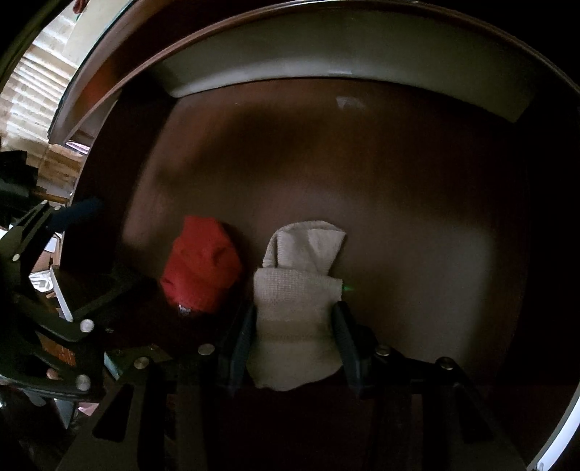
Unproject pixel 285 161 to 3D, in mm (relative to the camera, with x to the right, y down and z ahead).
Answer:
(-5, -67, 160)

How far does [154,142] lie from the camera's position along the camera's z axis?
0.225 m

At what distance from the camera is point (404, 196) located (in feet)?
0.435

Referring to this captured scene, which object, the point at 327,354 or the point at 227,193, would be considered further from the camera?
the point at 227,193

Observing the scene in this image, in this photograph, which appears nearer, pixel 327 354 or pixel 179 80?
pixel 327 354

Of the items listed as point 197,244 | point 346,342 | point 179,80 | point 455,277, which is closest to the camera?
point 346,342

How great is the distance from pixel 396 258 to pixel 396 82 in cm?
15.2

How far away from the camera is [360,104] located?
0.150 metres

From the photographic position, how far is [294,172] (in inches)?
6.15

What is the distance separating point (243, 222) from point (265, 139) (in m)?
0.073

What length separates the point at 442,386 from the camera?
0.052 meters

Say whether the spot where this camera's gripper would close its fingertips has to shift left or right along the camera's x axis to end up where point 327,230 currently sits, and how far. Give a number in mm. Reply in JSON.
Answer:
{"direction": "right", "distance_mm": 20}

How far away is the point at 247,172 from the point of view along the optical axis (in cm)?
17.0

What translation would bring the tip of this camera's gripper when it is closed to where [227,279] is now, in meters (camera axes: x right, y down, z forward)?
(-0.047, -0.016, 0.022)

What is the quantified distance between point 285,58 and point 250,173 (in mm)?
115

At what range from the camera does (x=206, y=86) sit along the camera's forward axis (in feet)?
0.659

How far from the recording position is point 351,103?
5.98 inches

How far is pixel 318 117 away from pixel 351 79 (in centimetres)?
5.8

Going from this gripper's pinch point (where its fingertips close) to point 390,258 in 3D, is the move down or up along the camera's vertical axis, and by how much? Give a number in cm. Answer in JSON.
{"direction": "up", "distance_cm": 3.1}

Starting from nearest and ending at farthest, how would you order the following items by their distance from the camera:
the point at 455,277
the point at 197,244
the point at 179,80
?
the point at 455,277 → the point at 197,244 → the point at 179,80

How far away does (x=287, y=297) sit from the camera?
109mm

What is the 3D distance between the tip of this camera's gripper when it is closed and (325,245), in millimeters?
43

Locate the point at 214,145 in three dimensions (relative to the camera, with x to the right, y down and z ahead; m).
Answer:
(-0.074, -0.099, 0.186)

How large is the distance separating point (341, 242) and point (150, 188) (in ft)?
0.697

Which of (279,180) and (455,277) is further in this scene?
(279,180)

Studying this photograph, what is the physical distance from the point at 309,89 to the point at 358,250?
15.1 cm

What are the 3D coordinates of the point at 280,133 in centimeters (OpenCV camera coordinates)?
(-1.0, -9.5, 16.5)
